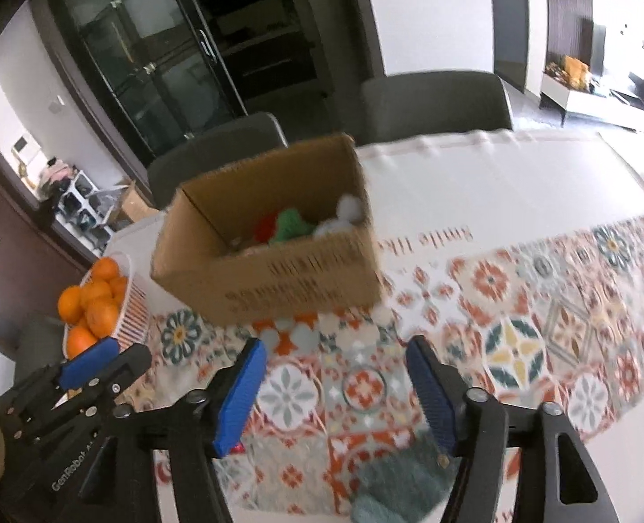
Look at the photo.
What depth does the camera see pixel (322, 421) at, in meters? From the lens, pixel (322, 421) is about 0.269 m away.
Camera-to-pixel (352, 109) range, in meters? Pixel (352, 109) lies at roughly 1.448 m from the camera.
Estimate depth: pixel (259, 162). Use meters. From the viewpoint of this photo, pixel (259, 162) is 0.311 m away.
In this picture, how far from the camera is pixel (484, 66), in meters? The depth of pixel (484, 66) is 0.940 m.
What is the distance between the camera and pixel (490, 110), in meters? The depth of pixel (490, 110) is 0.473 m.
Estimate the distance between the camera and pixel (370, 36). Use meters. Measured from the camera, pixel (370, 36) is 0.886 m away.
